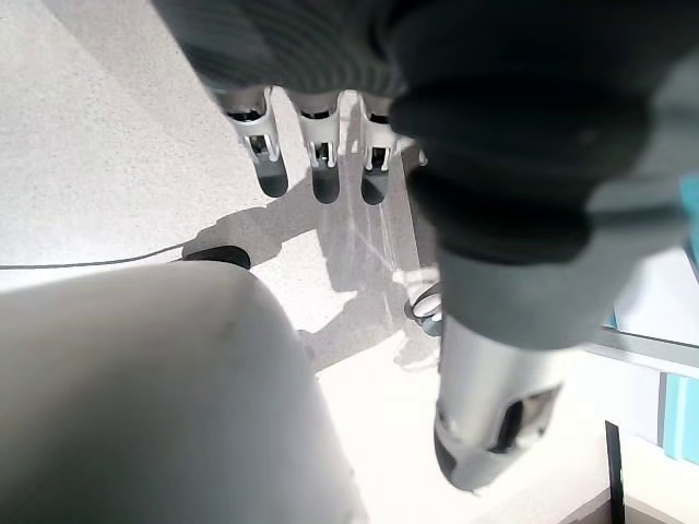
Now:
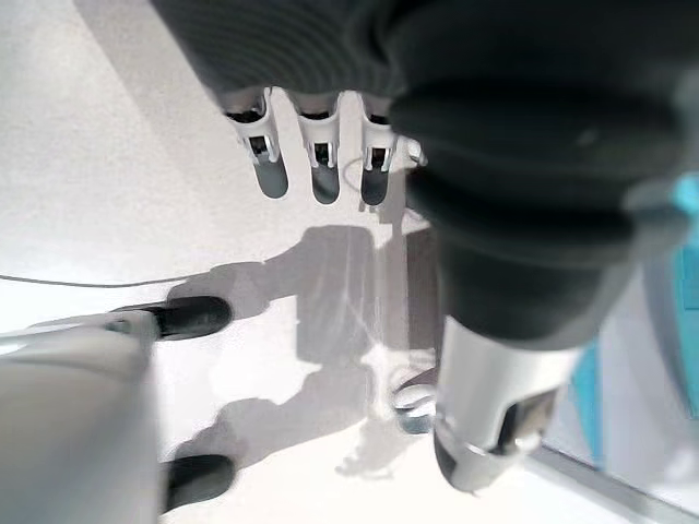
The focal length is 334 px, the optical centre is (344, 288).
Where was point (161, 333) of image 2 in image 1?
hidden
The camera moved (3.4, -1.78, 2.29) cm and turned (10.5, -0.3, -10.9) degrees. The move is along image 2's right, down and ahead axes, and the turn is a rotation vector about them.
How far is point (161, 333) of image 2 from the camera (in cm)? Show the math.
Match in image 1: hidden, so can't triangulate
Depth by eye ≈ 56.6 cm
